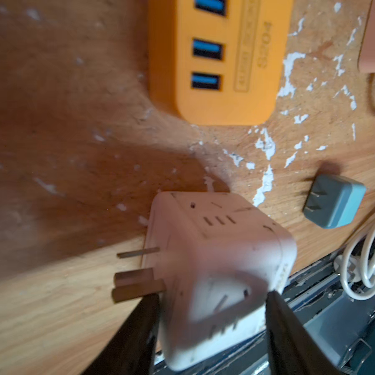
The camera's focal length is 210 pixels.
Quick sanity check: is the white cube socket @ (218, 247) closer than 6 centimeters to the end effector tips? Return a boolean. true
